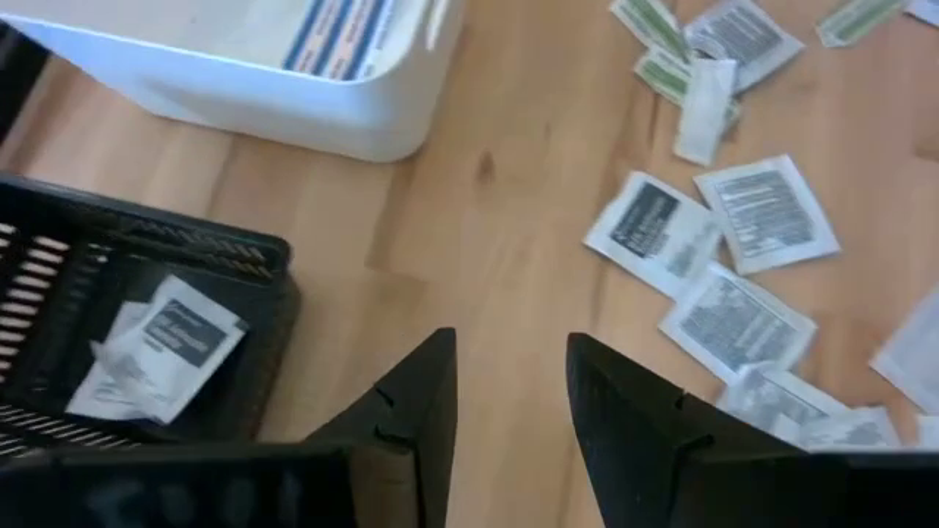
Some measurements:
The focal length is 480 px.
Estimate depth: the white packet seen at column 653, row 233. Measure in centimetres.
23.8

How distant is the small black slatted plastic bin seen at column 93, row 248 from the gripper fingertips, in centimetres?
25.2

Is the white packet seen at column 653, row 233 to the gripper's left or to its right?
right

